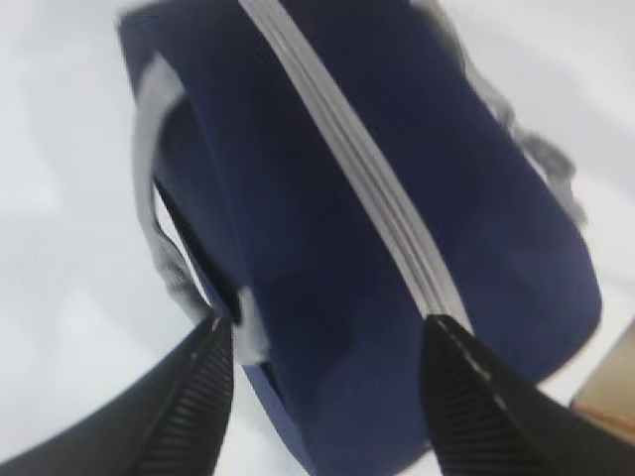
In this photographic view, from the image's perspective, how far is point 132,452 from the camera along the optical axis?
0.07 metres

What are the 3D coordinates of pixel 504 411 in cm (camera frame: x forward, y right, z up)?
(7.7, 2.9, -3.0)

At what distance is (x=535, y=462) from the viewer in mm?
63

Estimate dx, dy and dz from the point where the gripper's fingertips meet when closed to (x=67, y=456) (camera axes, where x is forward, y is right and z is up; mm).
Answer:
(-56, -35, 1)

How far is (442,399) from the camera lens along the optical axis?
4.01 inches

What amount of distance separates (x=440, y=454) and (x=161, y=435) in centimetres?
6.2

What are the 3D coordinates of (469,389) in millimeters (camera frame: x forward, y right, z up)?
(87, 27, -30)

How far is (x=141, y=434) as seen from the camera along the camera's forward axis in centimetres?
7.0

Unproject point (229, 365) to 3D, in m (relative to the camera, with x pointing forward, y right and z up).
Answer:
(0.114, -0.020, -0.034)

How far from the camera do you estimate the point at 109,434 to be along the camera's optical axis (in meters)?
0.07

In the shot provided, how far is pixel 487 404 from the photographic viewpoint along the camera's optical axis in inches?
3.15

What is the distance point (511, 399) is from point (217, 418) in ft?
0.20

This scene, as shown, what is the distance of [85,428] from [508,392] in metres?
0.07

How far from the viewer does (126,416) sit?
7.5cm

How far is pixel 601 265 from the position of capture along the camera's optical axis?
1.353 feet

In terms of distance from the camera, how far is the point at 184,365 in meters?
0.09

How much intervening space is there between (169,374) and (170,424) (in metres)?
0.01

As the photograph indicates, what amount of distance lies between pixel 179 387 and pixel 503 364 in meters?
0.06
